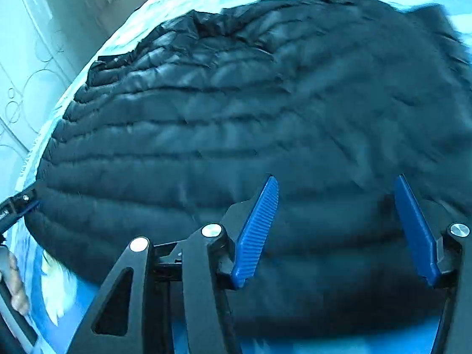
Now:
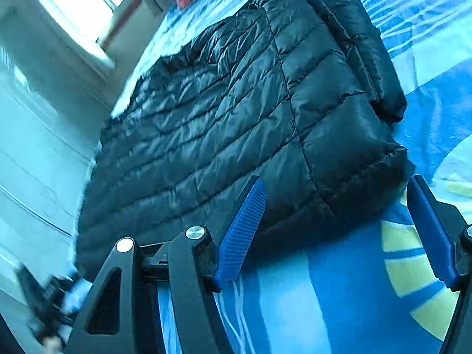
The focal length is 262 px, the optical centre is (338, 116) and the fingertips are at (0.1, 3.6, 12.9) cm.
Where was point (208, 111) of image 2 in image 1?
[258, 118]
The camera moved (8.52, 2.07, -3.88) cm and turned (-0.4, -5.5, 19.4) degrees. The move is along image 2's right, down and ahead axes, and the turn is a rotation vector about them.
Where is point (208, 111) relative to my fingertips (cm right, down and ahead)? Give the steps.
Same point in image 1: (258, 118)
Lens distortion: too large to triangulate
Depth ~ 21.5 cm
Right of the camera ~ -11.6 cm
Down from the camera ~ -0.5 cm
From the fingertips = (right, down, depth) - fingertips = (-11.6, -0.5, 21.5) - (0.1, 3.6, 12.9) = (-11.7, -4.1, 8.6) cm
Between the fingers? no
